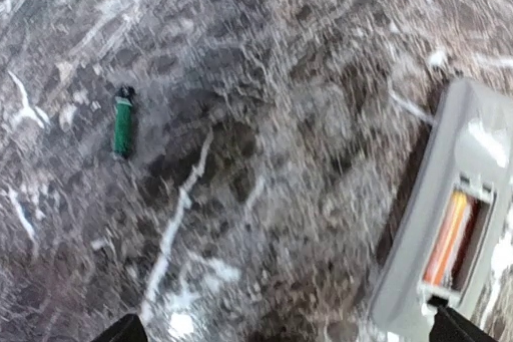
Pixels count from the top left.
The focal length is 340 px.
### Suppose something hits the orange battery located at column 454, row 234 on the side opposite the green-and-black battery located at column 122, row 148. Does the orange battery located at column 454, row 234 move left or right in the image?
Left

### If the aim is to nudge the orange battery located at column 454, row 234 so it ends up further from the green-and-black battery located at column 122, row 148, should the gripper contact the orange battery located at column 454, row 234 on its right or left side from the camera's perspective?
Left

